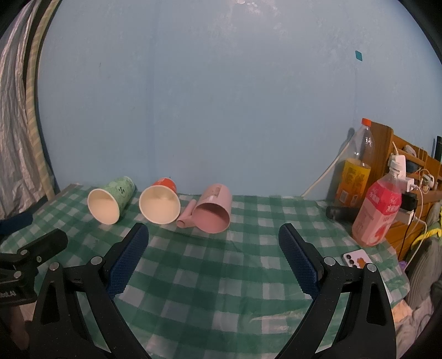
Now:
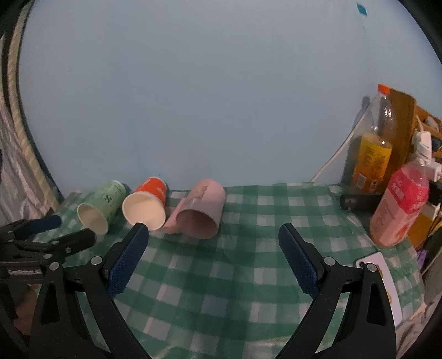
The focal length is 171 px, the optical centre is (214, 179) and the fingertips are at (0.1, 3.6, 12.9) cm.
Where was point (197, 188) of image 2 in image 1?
[211, 189]
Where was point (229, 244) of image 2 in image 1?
[237, 238]
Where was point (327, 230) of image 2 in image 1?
[317, 232]
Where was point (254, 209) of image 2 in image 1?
[255, 213]
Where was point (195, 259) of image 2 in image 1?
[208, 249]
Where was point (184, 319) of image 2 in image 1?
[202, 300]
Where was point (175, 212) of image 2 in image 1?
[189, 208]
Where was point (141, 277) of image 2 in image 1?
[155, 263]
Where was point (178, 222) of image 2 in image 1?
[193, 216]
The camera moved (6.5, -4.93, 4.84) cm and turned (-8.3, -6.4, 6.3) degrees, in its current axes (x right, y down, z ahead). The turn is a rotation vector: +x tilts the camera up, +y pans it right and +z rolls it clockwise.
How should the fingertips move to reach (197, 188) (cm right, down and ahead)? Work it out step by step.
In image 1: (211, 189)
Lens distortion: small
Corrected for the turn = (211, 189) rotated by (8.3, 6.4, -6.3) degrees = (230, 163)
Disparity in x = 230 − 197 = 33 px
Pixels from centre = 230 − 214 = 16 px
Depth = (focal length × move right − pixels from centre × move ahead) ÷ disparity = (171 × 6.5 − 16 × 4.84) ÷ 33 = (1111.5 − 77.44) ÷ 33 = 1034.06 ÷ 33 = 31.3 cm
Right of the camera = (x − centre x) × depth ÷ focal length = (197 − 214) × 31.3 ÷ 171 = -3.1 cm
Down from the camera = (y − centre y) × depth ÷ focal length = (188 − 179) × 31.3 ÷ 171 = 1.6 cm
From the fingertips = (right, down, depth) − fingertips = (-3.1, 1.6, 31.3) − (0.1, 3.6, 12.9) = (-3.2, -2.0, 18.4) cm
Between the fingers? no
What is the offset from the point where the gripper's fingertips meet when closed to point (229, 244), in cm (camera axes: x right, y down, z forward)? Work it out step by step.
In image 1: (237, 238)
Lens distortion: small
Corrected for the turn = (237, 238) rotated by (8.3, 6.4, -6.3) degrees = (261, 209)
Disparity in y = 209 − 244 = -35 px
Pixels from centre = 209 − 179 = 30 px
Depth = (focal length × move down − pixels from centre × move ahead) ÷ disparity = (171 × (-4.93) − 30 × 4.84) ÷ (-35) = (-843.03 − 145.2) ÷ (-35) = -988.23 ÷ (-35) = 28.2 cm
Right of the camera ≈ 2.6 cm
Down from the camera ≈ 11.4 cm
From the fingertips = (right, down, depth) − fingertips = (2.6, 11.4, 28.2) − (0.1, 3.6, 12.9) = (2.5, 7.8, 15.3) cm
Between the fingers? no
